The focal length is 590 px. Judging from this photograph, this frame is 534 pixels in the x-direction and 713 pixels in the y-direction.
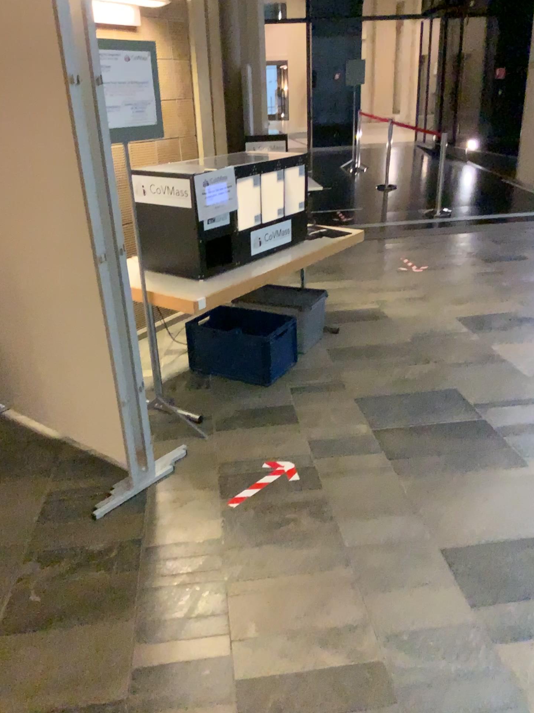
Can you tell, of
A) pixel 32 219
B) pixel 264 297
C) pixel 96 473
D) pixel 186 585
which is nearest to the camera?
pixel 186 585

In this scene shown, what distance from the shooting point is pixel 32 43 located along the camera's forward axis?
1981 mm

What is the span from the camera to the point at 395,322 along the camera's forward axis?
14.3 feet

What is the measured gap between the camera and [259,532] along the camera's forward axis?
7.67ft

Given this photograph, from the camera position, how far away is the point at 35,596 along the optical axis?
6.83ft

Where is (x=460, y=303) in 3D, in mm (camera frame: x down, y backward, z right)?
(-422, -4700, 1527)

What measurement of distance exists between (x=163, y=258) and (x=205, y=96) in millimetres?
1951

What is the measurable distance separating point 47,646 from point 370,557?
113 cm

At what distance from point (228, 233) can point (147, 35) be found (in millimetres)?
1685

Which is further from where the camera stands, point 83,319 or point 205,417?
point 205,417

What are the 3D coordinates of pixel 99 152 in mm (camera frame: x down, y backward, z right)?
(-754, -2184, -617)

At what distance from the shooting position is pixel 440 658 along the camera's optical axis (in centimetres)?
179

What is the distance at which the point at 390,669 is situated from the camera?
1.76 m

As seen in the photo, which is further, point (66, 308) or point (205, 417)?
point (205, 417)

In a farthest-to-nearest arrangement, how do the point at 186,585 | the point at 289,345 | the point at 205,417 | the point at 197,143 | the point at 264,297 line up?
the point at 197,143
the point at 264,297
the point at 289,345
the point at 205,417
the point at 186,585

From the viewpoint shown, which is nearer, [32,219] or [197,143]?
[32,219]

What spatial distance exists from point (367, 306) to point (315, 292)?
0.84 m

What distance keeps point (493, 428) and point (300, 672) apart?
169 cm

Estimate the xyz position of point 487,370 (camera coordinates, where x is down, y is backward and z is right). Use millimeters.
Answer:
(83, -3587, 1332)

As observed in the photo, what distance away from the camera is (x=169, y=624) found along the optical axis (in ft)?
6.37

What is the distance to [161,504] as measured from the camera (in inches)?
99.1

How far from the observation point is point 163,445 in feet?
9.62

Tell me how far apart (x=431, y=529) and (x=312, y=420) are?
973 mm
